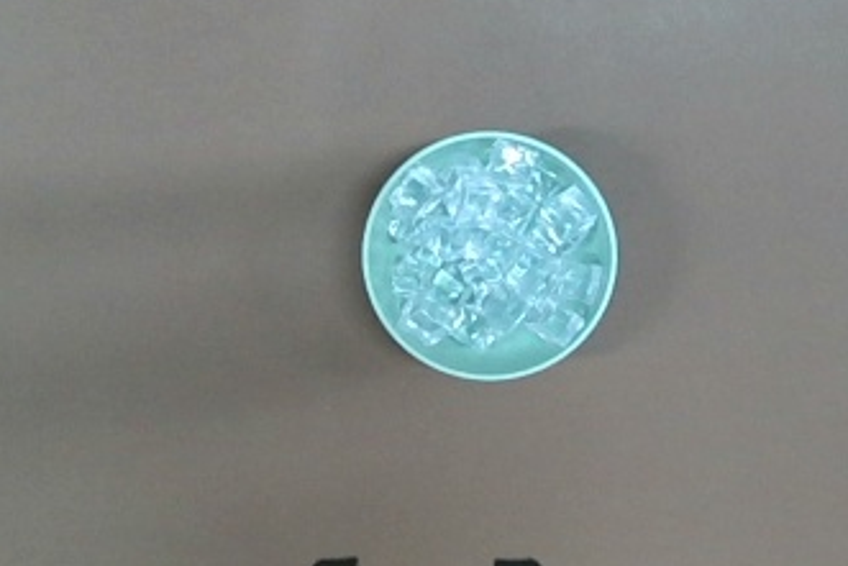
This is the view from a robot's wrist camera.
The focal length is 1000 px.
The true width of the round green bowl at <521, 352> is 0.14m.
